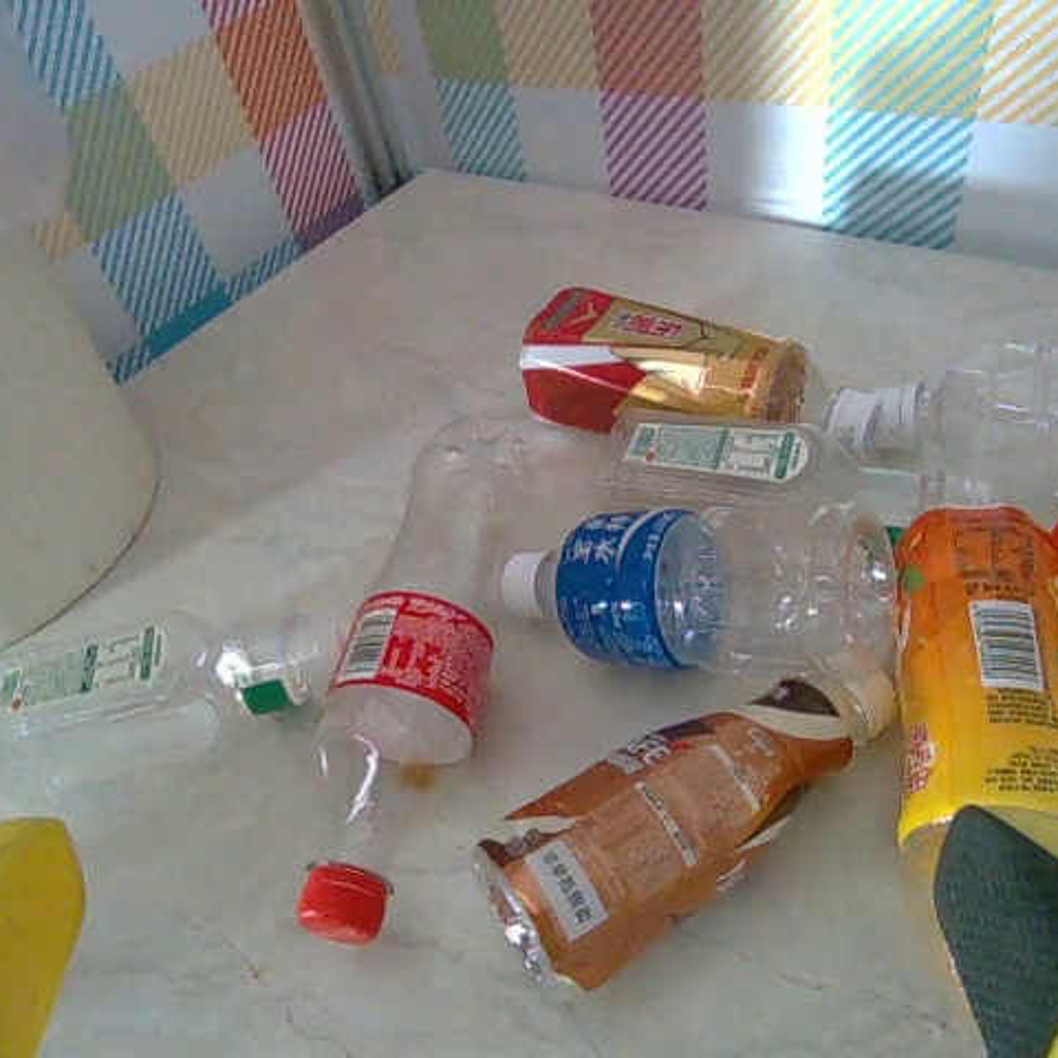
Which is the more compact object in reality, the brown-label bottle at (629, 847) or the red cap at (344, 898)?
red cap
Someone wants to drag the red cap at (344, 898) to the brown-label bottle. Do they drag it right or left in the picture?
right
